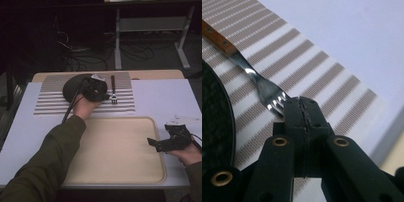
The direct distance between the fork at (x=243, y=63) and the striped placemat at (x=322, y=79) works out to 3 inches.
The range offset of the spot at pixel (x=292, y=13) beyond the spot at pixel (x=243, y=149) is 4 inches.
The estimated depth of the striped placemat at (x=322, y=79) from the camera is 8 inches.
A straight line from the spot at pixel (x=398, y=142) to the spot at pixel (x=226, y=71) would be 7 inches long.
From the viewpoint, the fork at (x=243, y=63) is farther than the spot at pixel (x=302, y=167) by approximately 4 inches.
